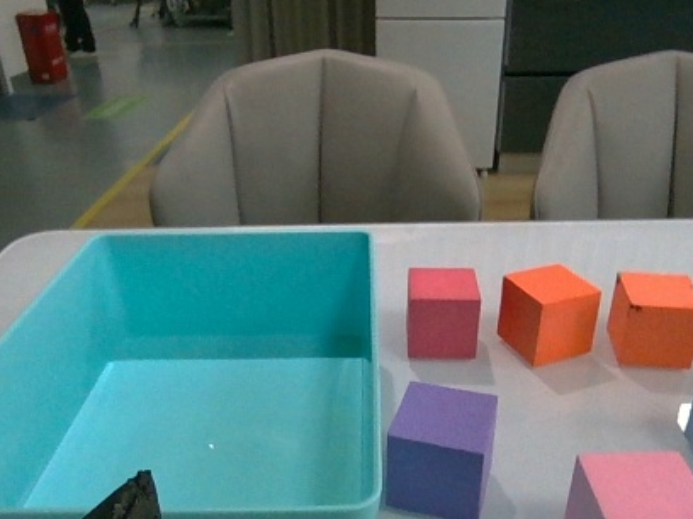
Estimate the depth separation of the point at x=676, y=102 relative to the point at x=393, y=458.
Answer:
About 62.5 cm
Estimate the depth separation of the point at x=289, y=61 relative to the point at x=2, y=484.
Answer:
About 66.8 cm
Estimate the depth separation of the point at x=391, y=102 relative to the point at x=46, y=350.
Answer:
About 54.3 cm
